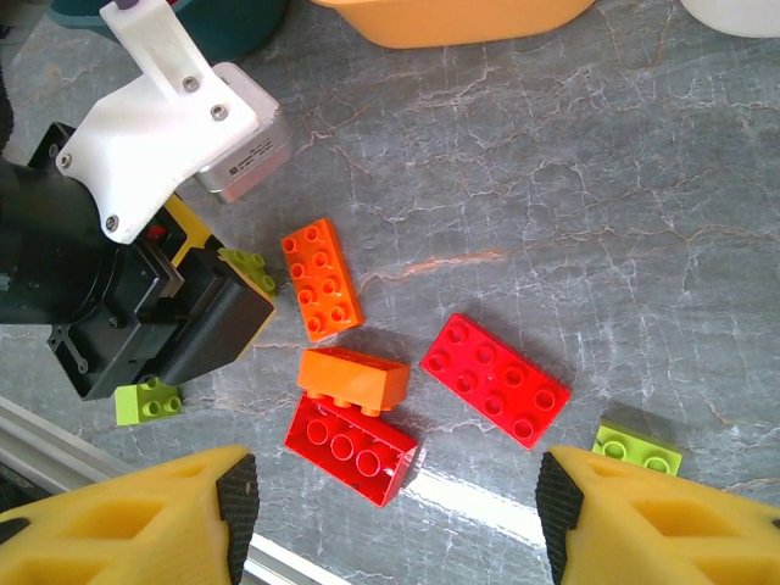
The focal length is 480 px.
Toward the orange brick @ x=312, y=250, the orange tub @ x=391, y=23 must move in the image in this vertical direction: down.
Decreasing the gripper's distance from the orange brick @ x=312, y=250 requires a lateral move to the left.
